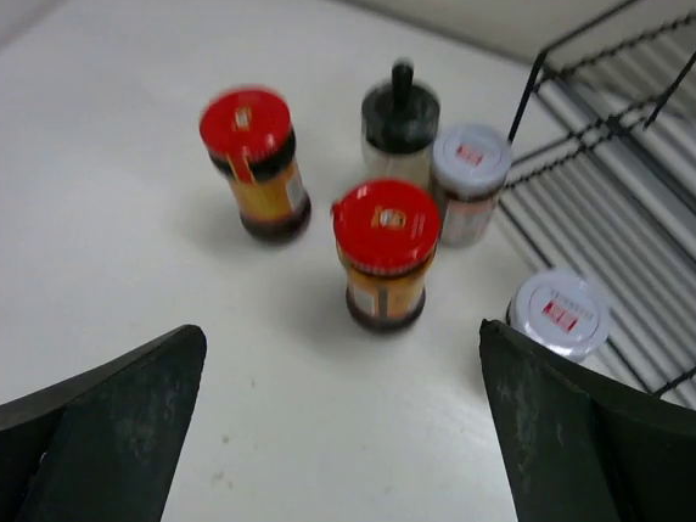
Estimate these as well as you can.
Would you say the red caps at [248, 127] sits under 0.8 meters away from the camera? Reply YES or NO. YES.
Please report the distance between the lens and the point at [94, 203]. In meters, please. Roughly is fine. Approx. 0.48 meters.
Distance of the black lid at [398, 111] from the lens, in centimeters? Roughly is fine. Approx. 37 centimeters.
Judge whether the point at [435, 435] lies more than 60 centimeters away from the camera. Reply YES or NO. NO.
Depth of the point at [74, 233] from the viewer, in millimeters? Approx. 464 millimeters.
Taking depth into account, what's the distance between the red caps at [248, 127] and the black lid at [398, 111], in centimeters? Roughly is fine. Approx. 11 centimeters.
